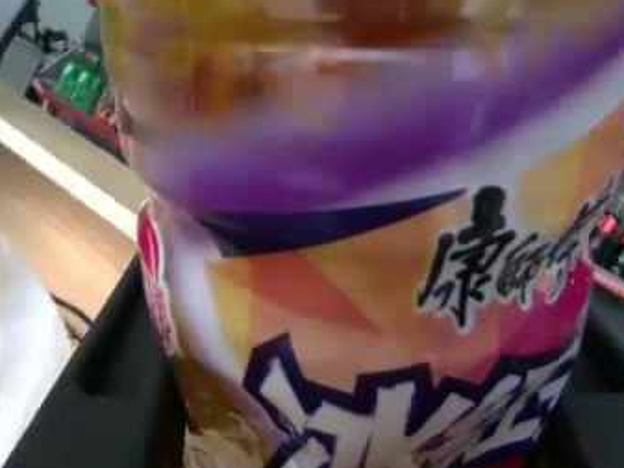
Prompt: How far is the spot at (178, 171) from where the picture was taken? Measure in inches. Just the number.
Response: 2.5

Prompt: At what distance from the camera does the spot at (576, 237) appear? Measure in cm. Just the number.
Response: 6.8

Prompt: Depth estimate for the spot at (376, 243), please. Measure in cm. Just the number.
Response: 6.2

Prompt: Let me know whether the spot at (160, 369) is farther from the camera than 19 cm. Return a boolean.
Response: false

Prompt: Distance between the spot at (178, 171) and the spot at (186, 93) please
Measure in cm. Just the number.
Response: 0.9

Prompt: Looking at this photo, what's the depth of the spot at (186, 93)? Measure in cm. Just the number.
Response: 5.9

